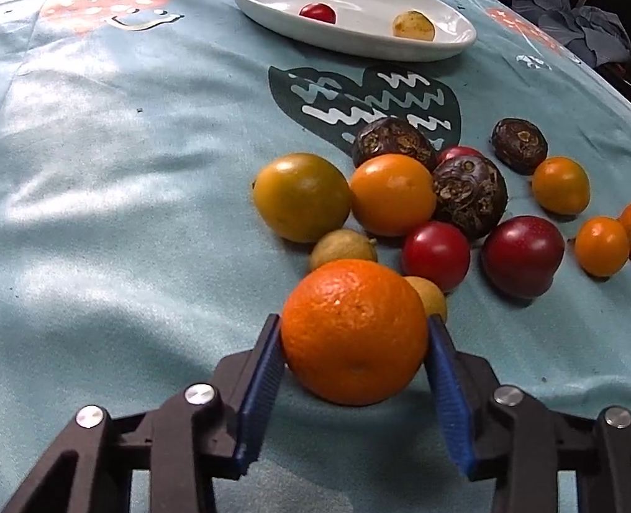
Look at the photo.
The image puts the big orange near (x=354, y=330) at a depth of 0.100 meters.
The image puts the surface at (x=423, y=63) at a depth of 0.303 meters.
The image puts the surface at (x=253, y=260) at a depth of 0.160 meters.
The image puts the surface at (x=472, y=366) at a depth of 0.086 meters.
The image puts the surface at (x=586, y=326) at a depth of 0.162 meters.
